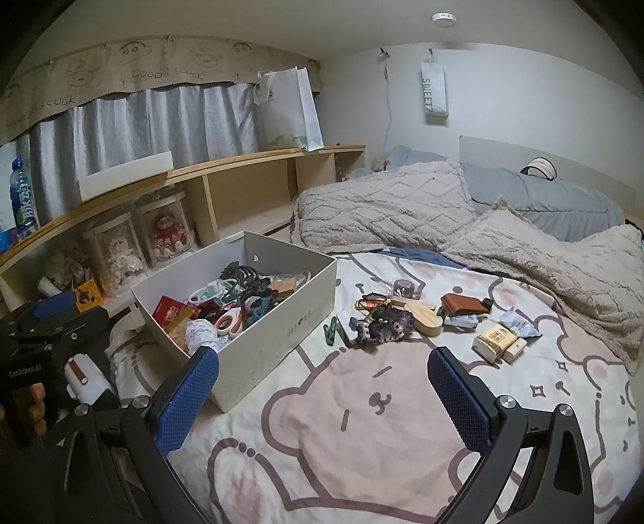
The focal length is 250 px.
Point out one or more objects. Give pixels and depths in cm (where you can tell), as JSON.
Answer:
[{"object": "wooden shelf", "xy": [241, 165], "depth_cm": 72.9}, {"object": "bottle", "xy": [22, 198]}, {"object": "dark scrunchie", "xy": [382, 327], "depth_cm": 41.8}, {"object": "fluffy blanket", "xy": [402, 210], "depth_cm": 77.0}, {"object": "white cardboard box", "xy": [281, 322], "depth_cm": 35.3}, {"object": "green clip", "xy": [330, 330], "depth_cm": 43.2}]

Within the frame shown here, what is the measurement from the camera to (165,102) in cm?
64.3

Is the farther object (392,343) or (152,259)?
(152,259)

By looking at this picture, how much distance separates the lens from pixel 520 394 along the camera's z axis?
25.9 centimetres

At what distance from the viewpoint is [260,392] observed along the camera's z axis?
32.6cm

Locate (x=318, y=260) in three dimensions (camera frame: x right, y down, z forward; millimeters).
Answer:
(-11, -34, 480)

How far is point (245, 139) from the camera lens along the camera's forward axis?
996mm

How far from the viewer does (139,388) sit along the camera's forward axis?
294 millimetres

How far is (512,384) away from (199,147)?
1.231 m

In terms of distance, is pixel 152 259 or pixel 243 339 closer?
pixel 243 339

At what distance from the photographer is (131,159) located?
637 mm

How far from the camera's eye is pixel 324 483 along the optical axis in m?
0.206

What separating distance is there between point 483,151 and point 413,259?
2.794 ft

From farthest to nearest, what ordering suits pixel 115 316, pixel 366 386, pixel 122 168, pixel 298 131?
pixel 298 131 → pixel 115 316 → pixel 122 168 → pixel 366 386

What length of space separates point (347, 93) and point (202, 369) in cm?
161.9

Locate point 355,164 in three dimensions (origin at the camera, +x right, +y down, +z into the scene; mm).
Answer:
(194, -701, 1420)

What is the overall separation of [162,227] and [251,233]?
15.05 inches

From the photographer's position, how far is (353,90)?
1.176 m
